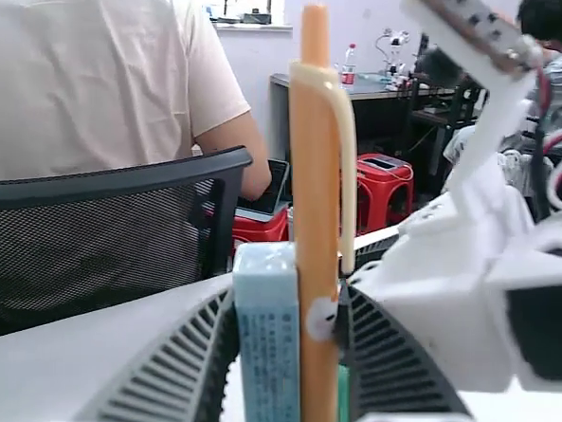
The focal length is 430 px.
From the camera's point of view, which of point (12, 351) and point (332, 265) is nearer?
point (332, 265)

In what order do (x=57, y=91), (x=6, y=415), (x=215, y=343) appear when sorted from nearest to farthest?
(x=215, y=343)
(x=6, y=415)
(x=57, y=91)

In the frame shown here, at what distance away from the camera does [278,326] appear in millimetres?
113

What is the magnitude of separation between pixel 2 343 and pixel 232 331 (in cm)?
40.7

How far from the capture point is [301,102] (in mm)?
98

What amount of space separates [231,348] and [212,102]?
50.9 cm

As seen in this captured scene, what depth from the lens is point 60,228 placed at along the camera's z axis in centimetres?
44.0

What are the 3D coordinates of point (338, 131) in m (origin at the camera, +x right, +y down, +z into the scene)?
(0.013, -0.019, 0.100)

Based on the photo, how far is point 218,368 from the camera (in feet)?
0.321

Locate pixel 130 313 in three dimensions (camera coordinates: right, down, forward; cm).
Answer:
(-16.1, 10.9, 45.6)

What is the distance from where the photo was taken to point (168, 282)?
55.7cm

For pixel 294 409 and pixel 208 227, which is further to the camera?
pixel 208 227

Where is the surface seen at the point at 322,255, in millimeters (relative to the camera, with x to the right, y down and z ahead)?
(10, 11, 107)

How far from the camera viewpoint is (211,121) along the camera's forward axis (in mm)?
586

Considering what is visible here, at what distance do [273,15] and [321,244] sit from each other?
241.1cm

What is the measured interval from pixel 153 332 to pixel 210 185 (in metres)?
0.178

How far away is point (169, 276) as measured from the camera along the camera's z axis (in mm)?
554

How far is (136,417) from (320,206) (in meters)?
0.059

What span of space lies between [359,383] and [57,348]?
0.409 m

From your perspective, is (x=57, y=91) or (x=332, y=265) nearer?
(x=332, y=265)

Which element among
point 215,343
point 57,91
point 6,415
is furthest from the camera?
point 57,91

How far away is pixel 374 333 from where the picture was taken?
0.328 feet

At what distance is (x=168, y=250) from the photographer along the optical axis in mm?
532
